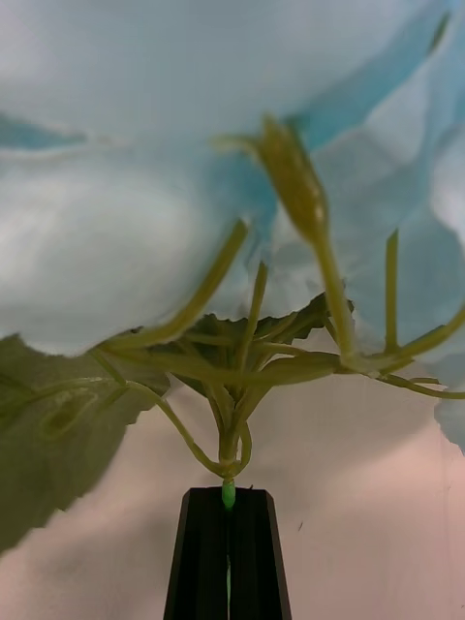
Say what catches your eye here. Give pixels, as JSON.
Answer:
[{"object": "blue flower", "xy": [223, 195]}]

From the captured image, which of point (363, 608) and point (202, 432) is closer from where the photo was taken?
point (202, 432)

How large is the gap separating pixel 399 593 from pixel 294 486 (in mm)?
69

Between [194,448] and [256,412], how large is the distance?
0.021 m

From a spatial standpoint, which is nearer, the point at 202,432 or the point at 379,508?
the point at 202,432

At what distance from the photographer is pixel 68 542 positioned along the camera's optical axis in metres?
0.107

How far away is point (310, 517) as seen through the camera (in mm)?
126

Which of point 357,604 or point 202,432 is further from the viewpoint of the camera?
point 357,604

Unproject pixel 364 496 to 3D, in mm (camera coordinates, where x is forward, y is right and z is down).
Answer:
(130, 46, 65)

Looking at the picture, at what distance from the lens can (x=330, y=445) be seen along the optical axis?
123 mm

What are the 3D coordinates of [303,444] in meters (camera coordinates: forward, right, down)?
(0.121, 0.023, 0.043)

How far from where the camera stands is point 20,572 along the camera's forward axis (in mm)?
104

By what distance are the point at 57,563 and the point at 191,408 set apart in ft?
0.190

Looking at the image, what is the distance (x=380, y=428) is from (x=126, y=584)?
0.307 feet

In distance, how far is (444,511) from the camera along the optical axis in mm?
141

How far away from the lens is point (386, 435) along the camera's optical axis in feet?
0.422

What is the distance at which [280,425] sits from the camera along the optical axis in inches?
4.63

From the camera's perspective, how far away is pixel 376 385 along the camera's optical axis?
0.124 meters
